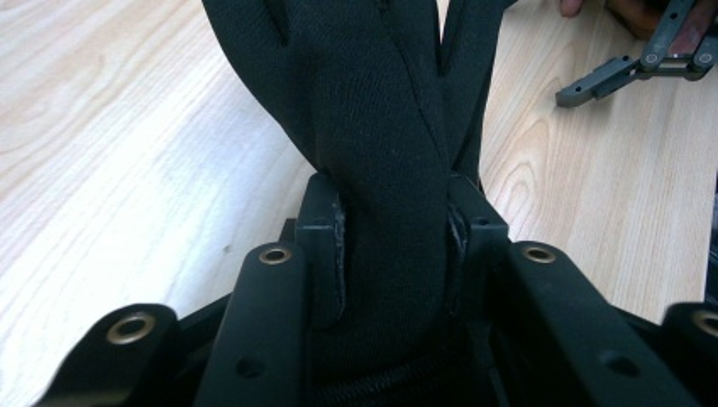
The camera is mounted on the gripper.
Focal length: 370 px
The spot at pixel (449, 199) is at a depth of 0.095 m.
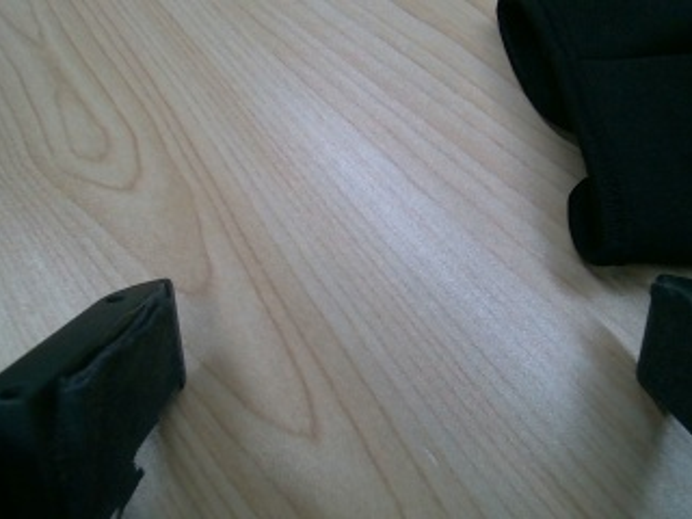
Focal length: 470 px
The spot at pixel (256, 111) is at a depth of 0.129 m.
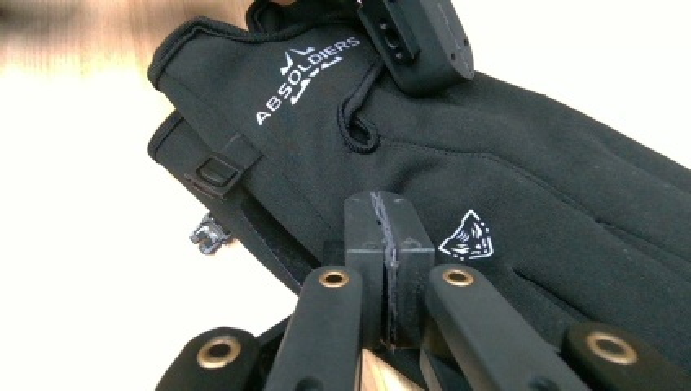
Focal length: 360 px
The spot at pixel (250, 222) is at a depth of 0.104 m.
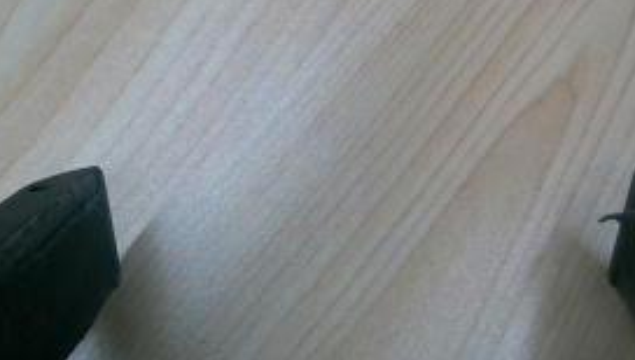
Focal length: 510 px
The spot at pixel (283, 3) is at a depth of 0.122 m.
